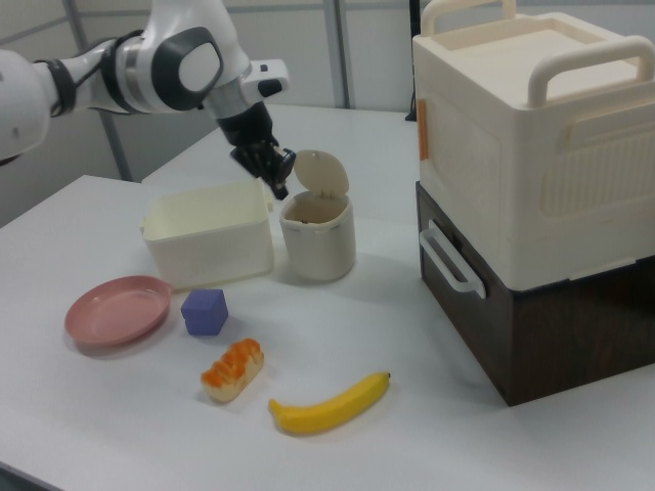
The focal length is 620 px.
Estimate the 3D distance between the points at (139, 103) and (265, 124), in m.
0.192
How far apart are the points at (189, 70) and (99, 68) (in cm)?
12.6
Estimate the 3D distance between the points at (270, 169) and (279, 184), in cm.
3.5
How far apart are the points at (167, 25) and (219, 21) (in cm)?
7.5
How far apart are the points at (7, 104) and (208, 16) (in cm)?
30.4
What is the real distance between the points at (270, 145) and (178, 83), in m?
0.200
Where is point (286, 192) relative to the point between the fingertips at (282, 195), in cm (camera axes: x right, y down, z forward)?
0.6, -0.4, -1.6
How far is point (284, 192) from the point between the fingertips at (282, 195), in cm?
2.0
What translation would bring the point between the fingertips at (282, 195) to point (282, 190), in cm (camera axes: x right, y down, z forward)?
0.2, -0.6, -2.2
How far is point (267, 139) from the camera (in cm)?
91.5
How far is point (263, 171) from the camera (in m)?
0.963
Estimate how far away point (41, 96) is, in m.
0.606
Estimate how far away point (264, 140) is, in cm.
91.4
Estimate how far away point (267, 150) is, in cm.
92.5
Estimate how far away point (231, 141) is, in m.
0.914
